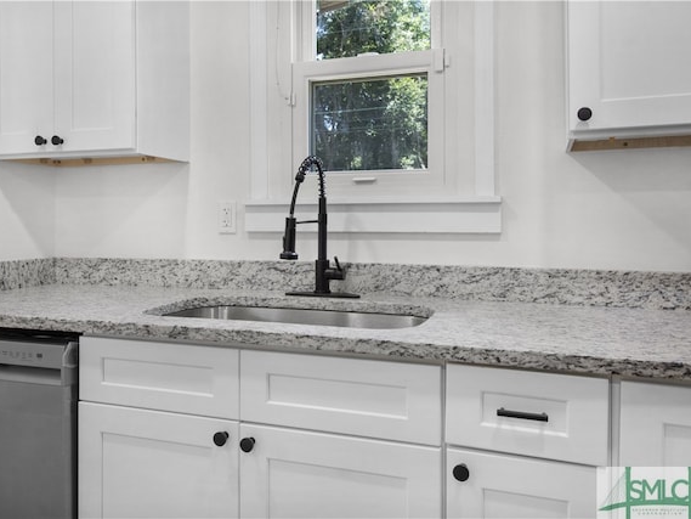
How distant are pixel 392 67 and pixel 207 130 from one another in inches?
28.9

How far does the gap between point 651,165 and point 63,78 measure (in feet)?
6.29

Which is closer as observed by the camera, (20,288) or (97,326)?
(97,326)

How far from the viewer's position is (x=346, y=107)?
6.42 feet

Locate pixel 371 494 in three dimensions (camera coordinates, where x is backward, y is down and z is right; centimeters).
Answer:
(-118, 51, 6)

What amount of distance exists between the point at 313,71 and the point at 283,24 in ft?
0.69

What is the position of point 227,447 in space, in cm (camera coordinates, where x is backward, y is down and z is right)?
(-128, 45, -28)

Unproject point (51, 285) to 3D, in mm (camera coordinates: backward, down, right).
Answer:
(-2161, 104, -1196)

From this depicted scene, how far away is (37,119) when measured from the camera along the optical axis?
6.11 ft

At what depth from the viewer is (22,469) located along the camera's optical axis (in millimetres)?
1414

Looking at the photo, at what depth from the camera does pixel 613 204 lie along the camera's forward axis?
1650 mm

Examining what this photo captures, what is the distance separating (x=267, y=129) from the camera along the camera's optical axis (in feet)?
6.51

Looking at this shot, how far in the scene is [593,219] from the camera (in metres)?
1.67

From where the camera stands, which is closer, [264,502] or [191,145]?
[264,502]

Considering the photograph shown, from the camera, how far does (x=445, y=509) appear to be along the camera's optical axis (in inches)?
45.0

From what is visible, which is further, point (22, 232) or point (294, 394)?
point (22, 232)

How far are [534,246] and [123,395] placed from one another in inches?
50.6

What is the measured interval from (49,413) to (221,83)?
4.21ft

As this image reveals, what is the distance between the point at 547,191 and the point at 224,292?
1147 millimetres

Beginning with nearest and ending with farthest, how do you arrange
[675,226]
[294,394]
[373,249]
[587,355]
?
1. [587,355]
2. [294,394]
3. [675,226]
4. [373,249]

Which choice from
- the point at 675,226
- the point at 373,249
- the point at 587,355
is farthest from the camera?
the point at 373,249

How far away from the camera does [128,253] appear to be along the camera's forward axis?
2.16m

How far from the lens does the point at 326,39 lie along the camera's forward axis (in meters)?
2.00
